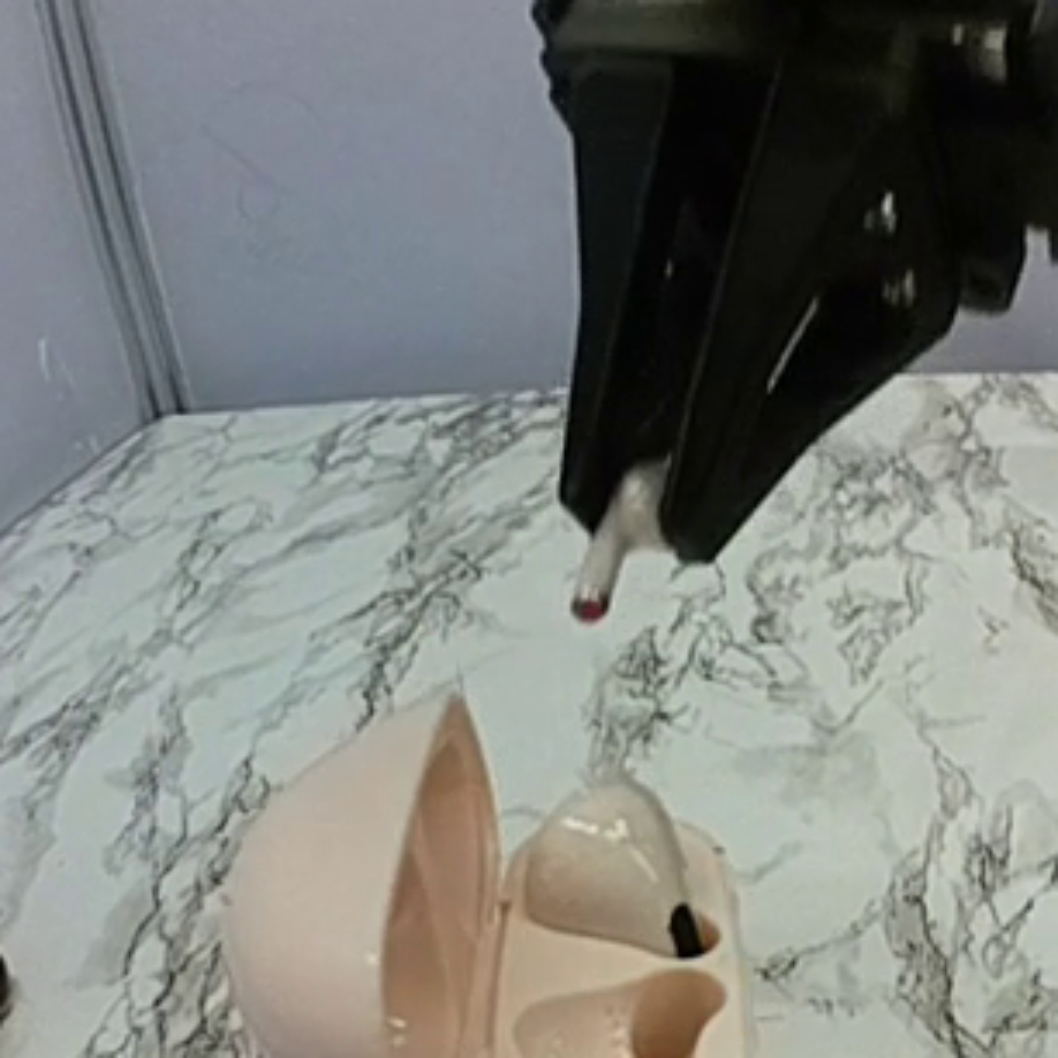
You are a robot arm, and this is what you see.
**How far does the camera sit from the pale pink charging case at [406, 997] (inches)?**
Roughly 2.9 inches.

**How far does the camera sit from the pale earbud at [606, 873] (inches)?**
Roughly 3.7 inches.

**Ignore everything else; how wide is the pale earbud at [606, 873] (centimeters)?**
Roughly 1.3 centimeters.

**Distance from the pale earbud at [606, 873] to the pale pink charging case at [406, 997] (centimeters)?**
Roughly 2.4 centimeters.

